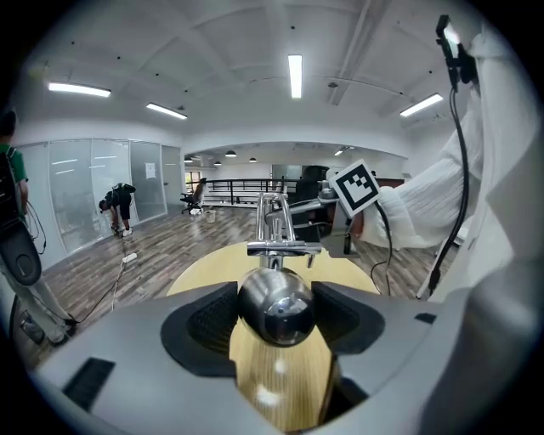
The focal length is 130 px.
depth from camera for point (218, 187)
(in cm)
Depth: 491.4cm.
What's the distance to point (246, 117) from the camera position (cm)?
Estimated at 335.8cm.
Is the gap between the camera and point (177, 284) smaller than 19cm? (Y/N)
N
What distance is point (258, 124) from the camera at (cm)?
I'd say 340.0cm.
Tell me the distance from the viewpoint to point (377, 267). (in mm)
Looks like 1419mm.
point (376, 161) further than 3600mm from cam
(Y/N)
Y
